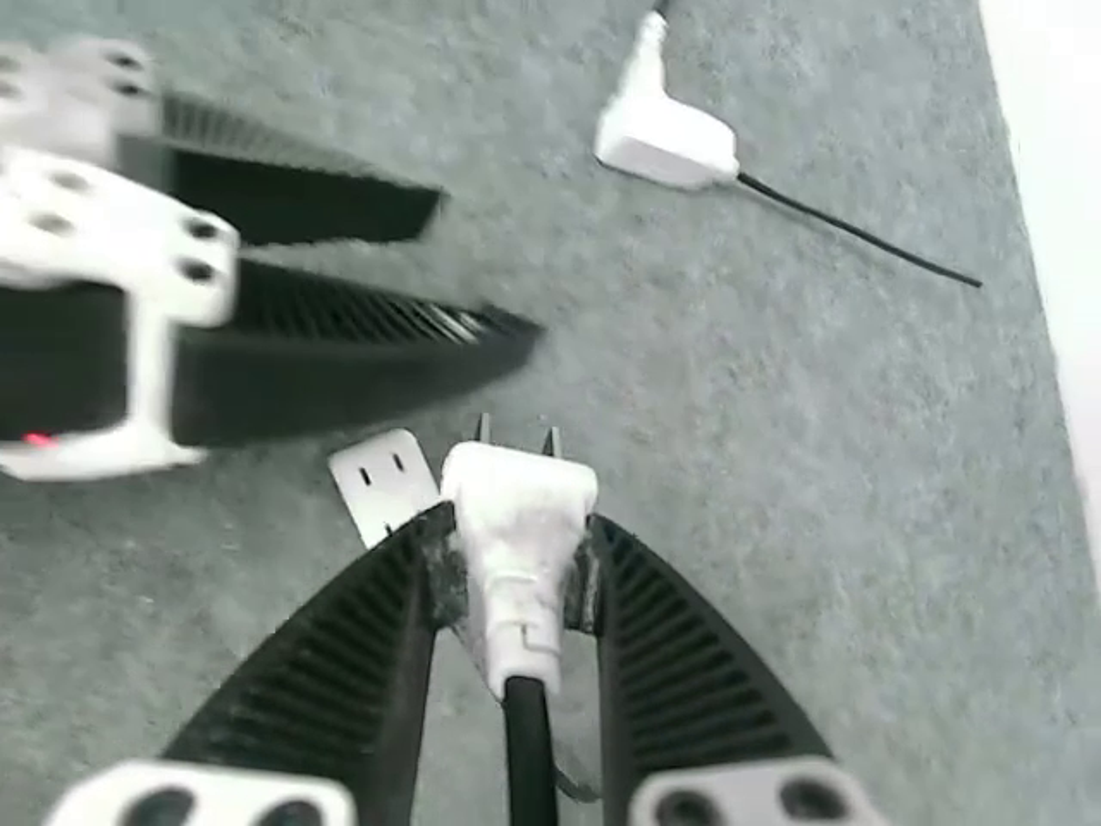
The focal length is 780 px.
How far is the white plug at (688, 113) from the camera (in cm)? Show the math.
Actual size ≈ 5.1 cm
Endpoints: (620, 84), (734, 133)
Apparent size = sqrt((734 - 620)^2 + (133 - 84)^2) = 124 px
Distance from the camera = focal length * actual size / apparent size = 780 * 5.1 / 124 = 32.1 cm
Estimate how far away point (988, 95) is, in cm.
40.9
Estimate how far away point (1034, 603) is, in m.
0.401
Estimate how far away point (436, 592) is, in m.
0.116
